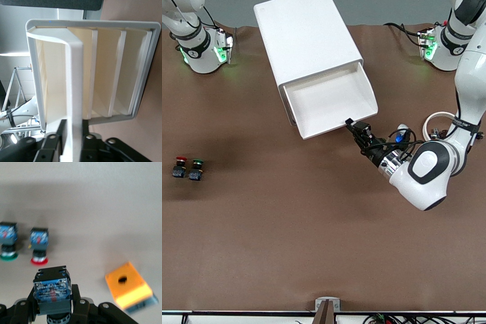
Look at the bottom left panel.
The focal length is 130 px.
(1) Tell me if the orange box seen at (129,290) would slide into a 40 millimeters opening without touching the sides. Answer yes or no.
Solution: No.
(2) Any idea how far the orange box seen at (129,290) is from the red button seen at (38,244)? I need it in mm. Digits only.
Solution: 210
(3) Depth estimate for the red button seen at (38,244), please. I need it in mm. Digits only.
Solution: 270
